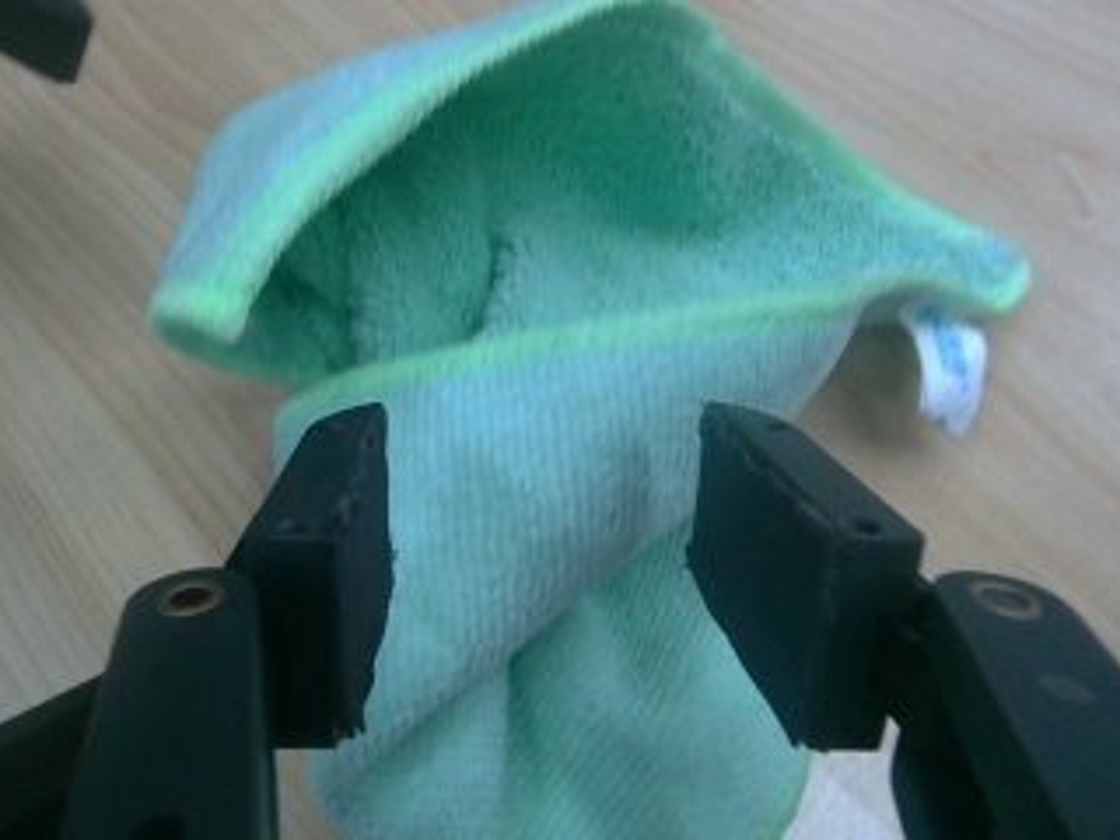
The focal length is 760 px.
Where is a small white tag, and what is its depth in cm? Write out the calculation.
Position in the image: (946, 337)
Edges: (936, 303), (965, 429)
Size in pixels = √((965 - 936)² + (429 - 303)²) = 129 px
Real size ≈ 3.0 cm
Distance from the camera = focal length × real size / size in pixels = 760 × 3.0 / 129 = 17.7 cm
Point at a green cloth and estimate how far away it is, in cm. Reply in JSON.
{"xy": [533, 239], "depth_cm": 18.4}
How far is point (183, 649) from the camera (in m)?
0.06
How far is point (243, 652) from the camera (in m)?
0.06
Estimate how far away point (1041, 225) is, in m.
0.20
